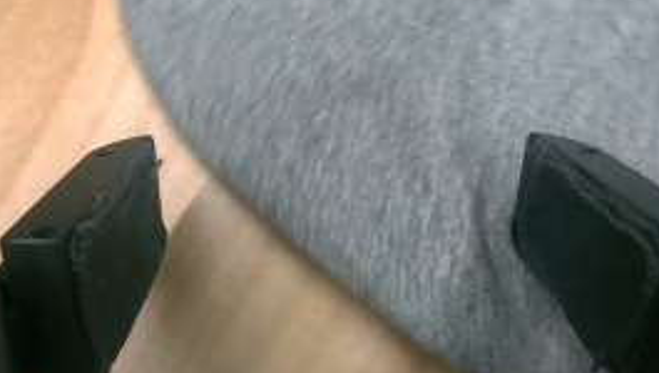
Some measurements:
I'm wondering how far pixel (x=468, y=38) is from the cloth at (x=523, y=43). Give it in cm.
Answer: 1.1 centimetres
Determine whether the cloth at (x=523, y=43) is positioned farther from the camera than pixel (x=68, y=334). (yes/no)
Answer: Yes
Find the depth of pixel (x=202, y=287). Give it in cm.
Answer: 10.5 centimetres
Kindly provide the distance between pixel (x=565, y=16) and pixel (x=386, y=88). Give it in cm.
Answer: 4.2 centimetres
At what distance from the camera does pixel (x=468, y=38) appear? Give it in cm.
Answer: 11.1 centimetres
